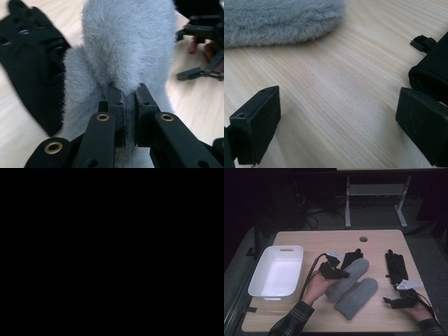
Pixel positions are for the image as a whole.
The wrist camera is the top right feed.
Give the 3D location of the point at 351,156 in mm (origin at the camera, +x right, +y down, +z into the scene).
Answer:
(9, 43, 92)

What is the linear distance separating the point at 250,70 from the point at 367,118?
0.10m

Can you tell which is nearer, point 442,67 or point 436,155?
point 436,155

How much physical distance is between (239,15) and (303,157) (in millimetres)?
111

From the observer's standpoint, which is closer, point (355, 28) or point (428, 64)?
point (428, 64)

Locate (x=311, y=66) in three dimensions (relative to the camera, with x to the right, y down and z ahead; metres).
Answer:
(-0.020, -0.014, 0.122)

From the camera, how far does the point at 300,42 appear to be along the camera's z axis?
0.13 meters

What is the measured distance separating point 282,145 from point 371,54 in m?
0.10

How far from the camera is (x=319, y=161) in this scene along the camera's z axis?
89 mm

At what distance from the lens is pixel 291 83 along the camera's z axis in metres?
0.11

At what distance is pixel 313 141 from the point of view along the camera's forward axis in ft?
0.31

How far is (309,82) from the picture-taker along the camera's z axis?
4.51 inches

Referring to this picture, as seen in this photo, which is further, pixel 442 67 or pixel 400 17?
pixel 400 17

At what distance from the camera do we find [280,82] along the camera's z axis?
11.3 cm

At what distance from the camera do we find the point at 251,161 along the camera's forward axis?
0.06 metres

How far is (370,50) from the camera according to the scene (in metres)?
0.13

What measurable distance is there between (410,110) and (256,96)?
0.248ft
